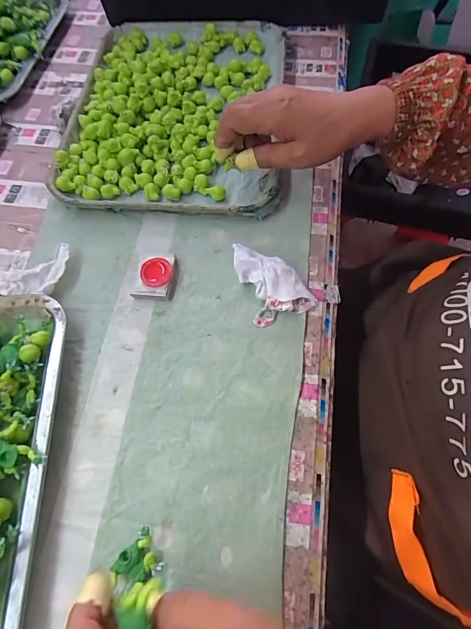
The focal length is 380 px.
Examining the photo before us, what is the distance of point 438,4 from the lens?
122.5 centimetres

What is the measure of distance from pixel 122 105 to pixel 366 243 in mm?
1002

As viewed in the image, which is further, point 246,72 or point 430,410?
point 246,72

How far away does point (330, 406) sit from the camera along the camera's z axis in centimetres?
33.5

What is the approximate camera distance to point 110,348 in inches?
14.26

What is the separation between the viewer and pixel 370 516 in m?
0.352

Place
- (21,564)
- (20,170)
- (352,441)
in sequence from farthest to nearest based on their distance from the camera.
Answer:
(20,170), (352,441), (21,564)

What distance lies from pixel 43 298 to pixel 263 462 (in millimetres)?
250

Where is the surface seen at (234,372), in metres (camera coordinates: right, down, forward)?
(-0.001, 0.053, 0.344)

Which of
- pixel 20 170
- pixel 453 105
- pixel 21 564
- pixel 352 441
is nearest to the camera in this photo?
pixel 21 564

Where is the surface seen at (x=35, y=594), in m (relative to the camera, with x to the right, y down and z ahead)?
(-0.146, 0.205, 0.283)

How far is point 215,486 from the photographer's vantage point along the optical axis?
0.307 m

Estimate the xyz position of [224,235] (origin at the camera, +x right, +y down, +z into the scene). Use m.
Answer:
(-0.011, -0.086, 0.408)

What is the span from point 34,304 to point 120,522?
20.8 cm

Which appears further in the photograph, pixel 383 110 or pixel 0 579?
pixel 383 110

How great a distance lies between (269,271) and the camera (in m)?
0.361

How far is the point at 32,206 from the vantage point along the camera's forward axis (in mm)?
449

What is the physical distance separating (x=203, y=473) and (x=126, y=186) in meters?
0.317

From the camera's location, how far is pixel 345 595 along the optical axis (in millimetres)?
352

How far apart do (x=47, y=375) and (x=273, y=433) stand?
0.199m

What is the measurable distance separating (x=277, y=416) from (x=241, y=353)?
2.57 inches

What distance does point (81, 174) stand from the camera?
1.455ft

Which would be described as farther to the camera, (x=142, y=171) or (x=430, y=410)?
(x=142, y=171)
